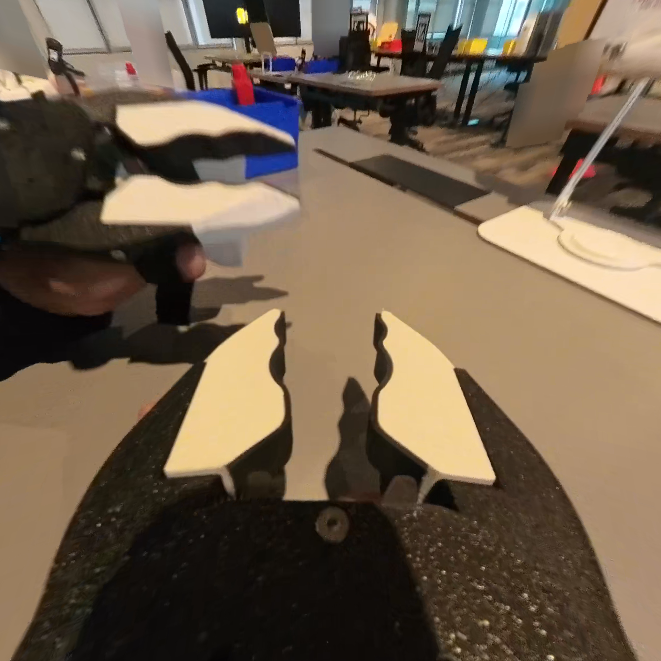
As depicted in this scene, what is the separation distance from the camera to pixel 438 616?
39 mm

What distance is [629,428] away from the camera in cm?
17.8

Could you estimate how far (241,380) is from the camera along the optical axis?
8.3 centimetres

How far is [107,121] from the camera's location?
144mm

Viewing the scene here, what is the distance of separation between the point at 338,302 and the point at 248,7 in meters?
3.93

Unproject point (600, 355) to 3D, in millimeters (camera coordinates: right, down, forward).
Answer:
(212, 20, 218)

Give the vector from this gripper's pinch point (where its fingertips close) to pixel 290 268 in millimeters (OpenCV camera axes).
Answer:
(-43, -58, 163)

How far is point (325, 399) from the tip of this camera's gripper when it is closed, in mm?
80

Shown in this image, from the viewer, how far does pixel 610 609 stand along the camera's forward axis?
0.04m

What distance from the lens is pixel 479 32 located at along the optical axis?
486.7cm

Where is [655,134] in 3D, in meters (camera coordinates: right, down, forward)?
(1.146, -0.692, 0.978)

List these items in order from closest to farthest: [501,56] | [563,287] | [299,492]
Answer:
[299,492] → [563,287] → [501,56]

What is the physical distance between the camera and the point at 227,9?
421.5 centimetres

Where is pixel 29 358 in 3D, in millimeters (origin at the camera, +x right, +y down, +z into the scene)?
(-237, 22, 218)

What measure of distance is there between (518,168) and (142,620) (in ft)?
12.26

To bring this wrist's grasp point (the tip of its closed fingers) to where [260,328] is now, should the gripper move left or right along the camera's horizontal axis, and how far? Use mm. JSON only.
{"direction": "left", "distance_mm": 27}

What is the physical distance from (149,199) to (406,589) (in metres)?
0.17

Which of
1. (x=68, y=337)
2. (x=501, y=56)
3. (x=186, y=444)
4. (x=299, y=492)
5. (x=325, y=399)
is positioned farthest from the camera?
(x=501, y=56)

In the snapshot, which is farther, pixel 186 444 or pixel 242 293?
pixel 242 293

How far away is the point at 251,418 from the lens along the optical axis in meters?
0.07

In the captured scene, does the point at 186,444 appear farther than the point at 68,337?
No

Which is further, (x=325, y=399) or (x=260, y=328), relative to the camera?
(x=325, y=399)

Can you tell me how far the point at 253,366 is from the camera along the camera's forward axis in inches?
3.49

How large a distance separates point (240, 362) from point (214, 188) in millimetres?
98

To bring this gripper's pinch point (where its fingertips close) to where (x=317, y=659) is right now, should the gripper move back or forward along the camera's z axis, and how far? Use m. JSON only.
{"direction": "back", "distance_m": 0.107}

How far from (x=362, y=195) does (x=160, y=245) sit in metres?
0.37

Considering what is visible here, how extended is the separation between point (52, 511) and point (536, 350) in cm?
33.6
